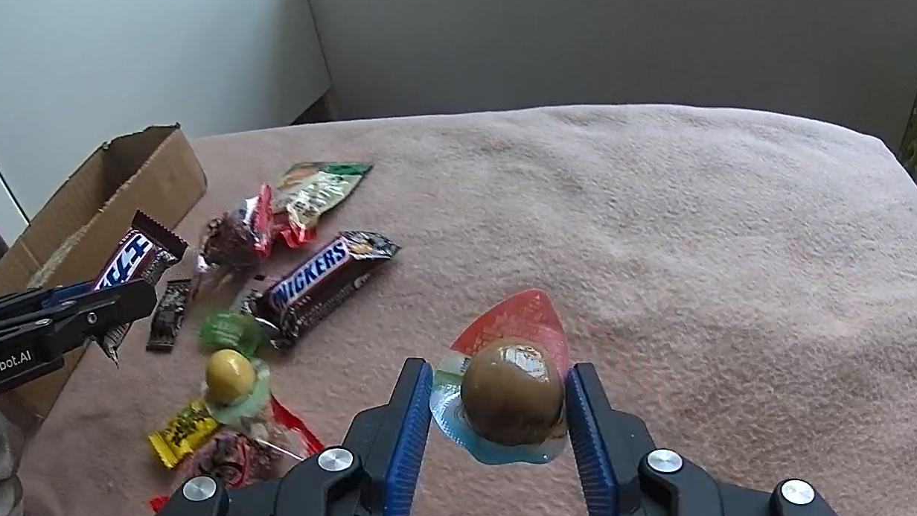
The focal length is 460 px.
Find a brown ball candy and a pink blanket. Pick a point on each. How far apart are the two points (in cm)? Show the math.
Brown ball candy: pixel (513, 392), depth ≈ 10.2 cm
Pink blanket: pixel (758, 285), depth ≈ 19.9 cm
Difference across the image ≈ 12.7 cm
Depth difference = 19.9 - 10.2 = 9.7 cm
Distance = sqrt(difference across the image^2 + depth difference^2) = sqrt(12.7^2 + 9.7^2) = 16.0 cm
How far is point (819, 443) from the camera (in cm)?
14.0
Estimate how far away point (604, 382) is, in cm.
18.2
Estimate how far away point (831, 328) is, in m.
0.172
